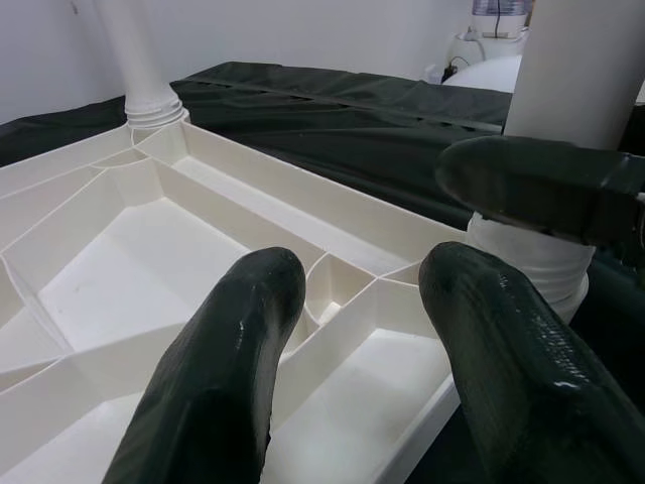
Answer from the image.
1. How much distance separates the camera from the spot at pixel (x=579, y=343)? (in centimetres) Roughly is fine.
The spot at pixel (x=579, y=343) sits about 6 cm away.
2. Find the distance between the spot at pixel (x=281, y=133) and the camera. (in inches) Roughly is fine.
Its depth is about 16 in.
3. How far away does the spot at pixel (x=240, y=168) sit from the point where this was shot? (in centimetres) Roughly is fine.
Depth: 31 cm.
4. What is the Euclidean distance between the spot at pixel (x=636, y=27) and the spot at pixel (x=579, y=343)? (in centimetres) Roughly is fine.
Estimated: 10 cm.
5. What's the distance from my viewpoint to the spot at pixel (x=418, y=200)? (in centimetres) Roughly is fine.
Depth: 27 cm.
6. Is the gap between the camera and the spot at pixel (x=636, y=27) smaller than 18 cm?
yes
